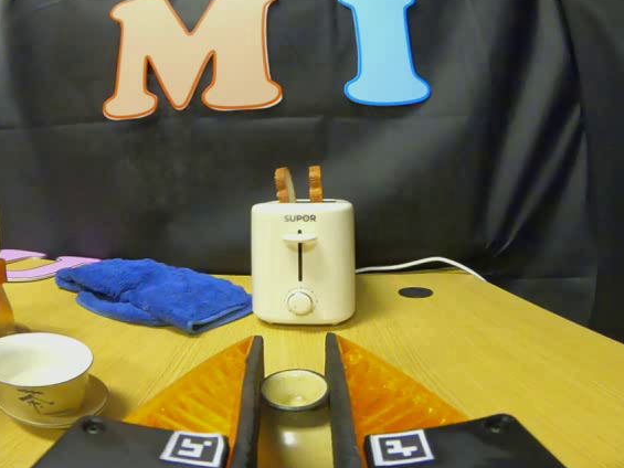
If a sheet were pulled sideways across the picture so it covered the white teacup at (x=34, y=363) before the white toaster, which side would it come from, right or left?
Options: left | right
left
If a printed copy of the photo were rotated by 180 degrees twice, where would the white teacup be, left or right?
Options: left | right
left
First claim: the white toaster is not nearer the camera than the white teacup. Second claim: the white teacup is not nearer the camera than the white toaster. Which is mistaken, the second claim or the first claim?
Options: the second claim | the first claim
the second claim
